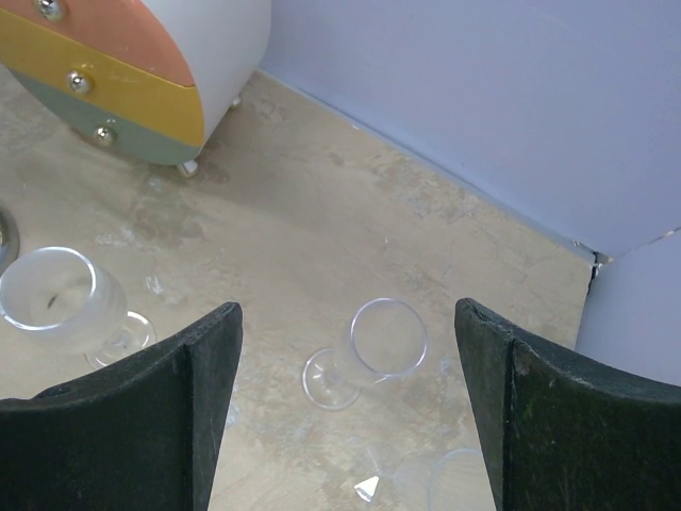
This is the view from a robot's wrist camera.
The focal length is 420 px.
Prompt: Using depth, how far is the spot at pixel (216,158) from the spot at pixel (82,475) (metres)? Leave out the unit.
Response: 0.526

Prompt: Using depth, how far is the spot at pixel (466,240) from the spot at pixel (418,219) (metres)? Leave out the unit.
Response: 0.073

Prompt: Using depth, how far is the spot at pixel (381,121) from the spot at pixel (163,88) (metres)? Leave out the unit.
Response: 0.335

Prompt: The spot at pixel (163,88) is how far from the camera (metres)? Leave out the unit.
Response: 0.372

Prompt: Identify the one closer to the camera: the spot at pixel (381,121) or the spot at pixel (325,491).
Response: spot at pixel (325,491)

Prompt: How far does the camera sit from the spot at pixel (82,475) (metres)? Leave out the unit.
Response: 0.063

